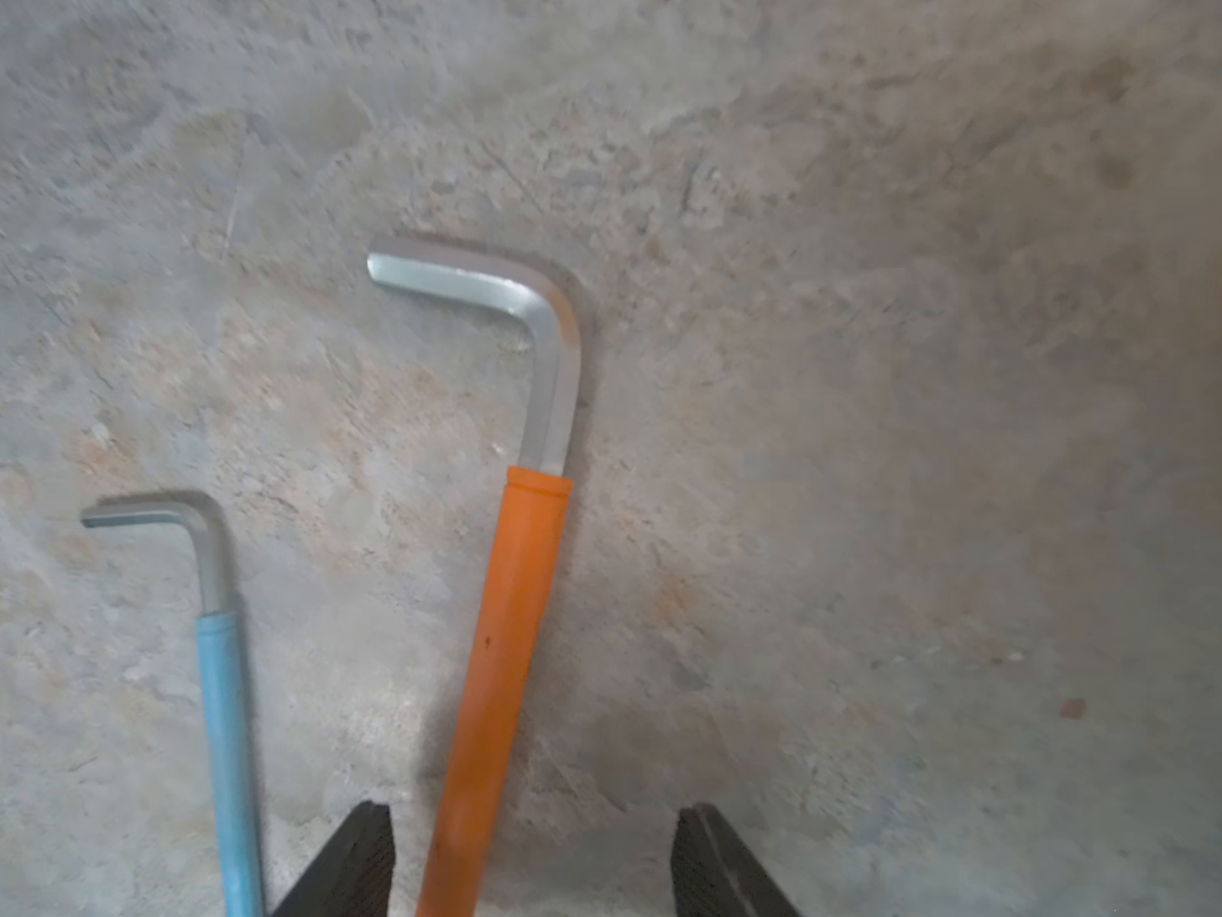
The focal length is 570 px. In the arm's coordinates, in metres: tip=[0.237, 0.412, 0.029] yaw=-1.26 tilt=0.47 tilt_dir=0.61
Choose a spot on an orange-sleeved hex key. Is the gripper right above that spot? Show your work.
Orange-sleeved hex key: at (508, 653)
Where the gripper would land: (549, 780)
Offset right in the image ≈ -0.007 m
Offset up in the image ≈ 0.025 m
Image right, in the arm's axes = (cos(yaw), sin(yaw)) = (cos(-1.26), sin(-1.26)) = (0.306, -0.952)
Image up, in the arm's axes = (-sin(yaw), cos(yaw)) = (0.952, 0.306)
Move = offset right × image right + offset up × image up = -0.007 × (0.306, -0.952) + 0.025 × (0.952, 0.306) = (0.022, 0.014) m
Target = tip + move = (0.237, 0.412) + (0.022, 0.014) = (0.259, 0.426) m
Length of the move = √(0.022² + 0.014²) = 0.026 m
Lined up (within 0.02 m)? 0.026 ≥ 0.02, so no
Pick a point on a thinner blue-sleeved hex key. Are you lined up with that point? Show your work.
Thinner blue-sleeved hex key: at (226, 723)
Where the gripper would land: (549, 780)
Offset right in the image ≈ -0.065 m
Offset up in the image ≈ 0.007 m
Image right, in the arm's axes = (cos(yaw), sin(yaw)) = (cos(-1.26), sin(-1.26)) = (0.306, -0.952)
Image up, in the arm's axes = (-sin(yaw), cos(yaw)) = (0.952, 0.306)
Move = offset right × image right + offset up × image up = -0.065 × (0.306, -0.952) + 0.007 × (0.952, 0.306) = (-0.013, 0.064) m
Target = tip + move = (0.237, 0.412) + (-0.013, 0.064) = (0.224, 0.476) m
Length of the move = √((-0.013)² + 0.064²) = 0.065 m
Lined up (within 0.02 m)? 0.065 ≥ 0.02, so no
